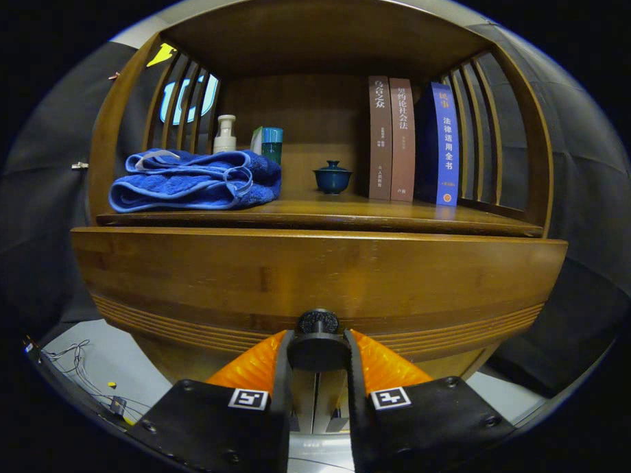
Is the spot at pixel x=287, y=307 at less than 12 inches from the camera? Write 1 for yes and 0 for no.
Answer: 1
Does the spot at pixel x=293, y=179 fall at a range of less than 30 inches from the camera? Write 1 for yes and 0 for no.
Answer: 1
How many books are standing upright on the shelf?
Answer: Three
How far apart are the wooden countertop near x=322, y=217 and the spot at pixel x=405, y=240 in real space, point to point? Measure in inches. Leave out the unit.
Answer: 2.4
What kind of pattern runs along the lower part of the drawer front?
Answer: Horizontal grooved lines
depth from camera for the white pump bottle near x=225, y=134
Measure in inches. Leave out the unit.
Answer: 14.2
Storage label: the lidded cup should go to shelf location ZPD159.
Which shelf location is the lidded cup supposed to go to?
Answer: The lidded cup should go to shelf location ZPD159.
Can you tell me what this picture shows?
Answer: A gripper reaches toward the round dark knob of a wooden cabinet drawer, with a blue towel, bottles, a lidded cup and books on the shelf above.
